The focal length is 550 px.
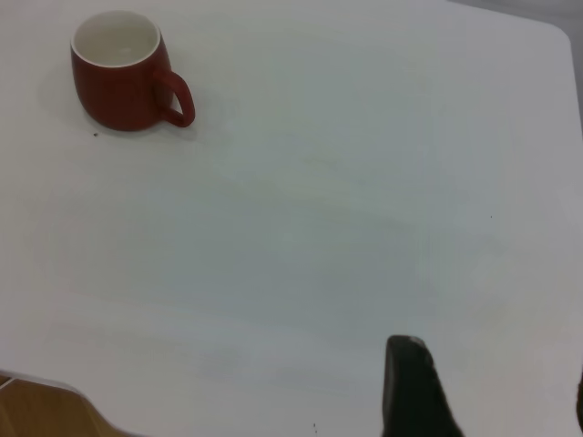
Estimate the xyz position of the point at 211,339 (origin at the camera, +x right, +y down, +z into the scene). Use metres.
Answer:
(-0.064, 0.100, 0.479)

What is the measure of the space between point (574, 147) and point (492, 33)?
18.9 cm

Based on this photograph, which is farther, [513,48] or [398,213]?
[513,48]

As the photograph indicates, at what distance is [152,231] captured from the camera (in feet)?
1.728

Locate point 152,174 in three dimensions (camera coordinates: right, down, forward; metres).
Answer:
(-0.135, -0.049, 0.559)

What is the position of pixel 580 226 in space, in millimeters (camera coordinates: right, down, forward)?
(301, 3, 572)

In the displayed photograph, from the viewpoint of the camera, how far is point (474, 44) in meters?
0.699

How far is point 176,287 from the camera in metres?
0.500

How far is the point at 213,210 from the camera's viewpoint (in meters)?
0.544

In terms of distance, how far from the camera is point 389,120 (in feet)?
2.045

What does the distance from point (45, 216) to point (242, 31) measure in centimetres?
32.2

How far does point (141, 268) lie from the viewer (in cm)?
50.7

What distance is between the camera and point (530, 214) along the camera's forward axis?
0.575m

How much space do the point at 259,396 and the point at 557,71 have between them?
1.760 ft

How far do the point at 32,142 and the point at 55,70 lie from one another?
10.0 centimetres

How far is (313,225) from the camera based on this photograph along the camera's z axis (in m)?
0.546

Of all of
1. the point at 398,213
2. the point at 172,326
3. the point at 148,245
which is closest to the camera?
the point at 172,326

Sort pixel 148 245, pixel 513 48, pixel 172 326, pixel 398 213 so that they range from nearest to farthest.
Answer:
pixel 172 326 < pixel 148 245 < pixel 398 213 < pixel 513 48

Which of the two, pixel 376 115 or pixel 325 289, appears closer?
pixel 325 289

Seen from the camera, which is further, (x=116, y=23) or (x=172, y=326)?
(x=116, y=23)

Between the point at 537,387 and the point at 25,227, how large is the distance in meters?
0.480

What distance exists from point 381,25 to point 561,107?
0.777ft

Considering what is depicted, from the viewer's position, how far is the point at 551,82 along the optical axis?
67.6cm
